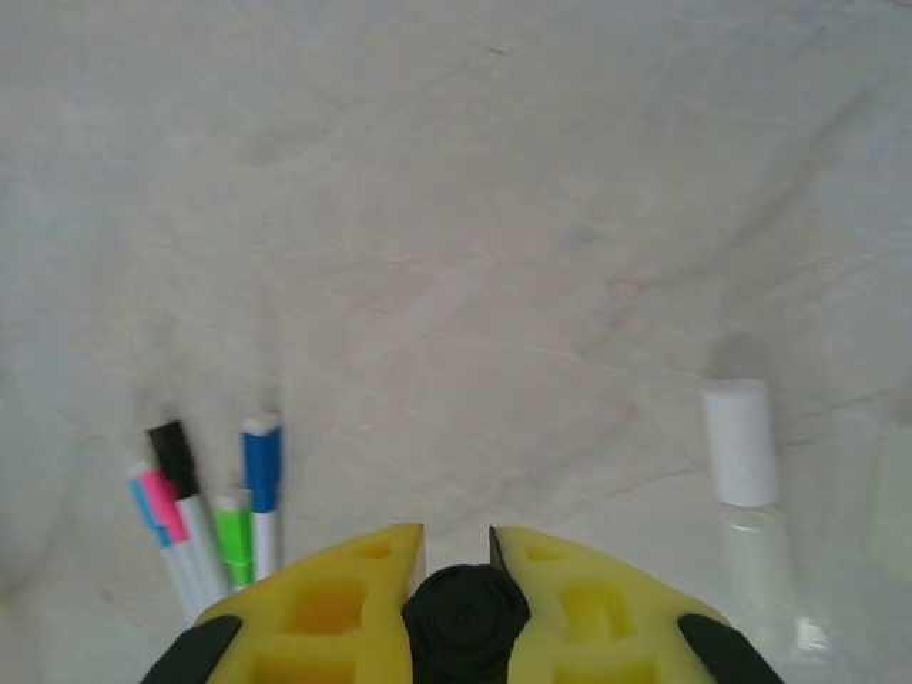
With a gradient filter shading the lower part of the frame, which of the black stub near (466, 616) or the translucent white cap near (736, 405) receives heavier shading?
The black stub.
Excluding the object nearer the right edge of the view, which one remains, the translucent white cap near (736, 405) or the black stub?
The black stub.
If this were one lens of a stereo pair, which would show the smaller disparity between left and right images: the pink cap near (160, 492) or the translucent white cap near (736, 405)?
The pink cap.
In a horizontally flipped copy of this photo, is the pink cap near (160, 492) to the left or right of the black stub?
Right.
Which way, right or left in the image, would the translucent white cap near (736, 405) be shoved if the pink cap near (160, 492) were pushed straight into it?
Right.
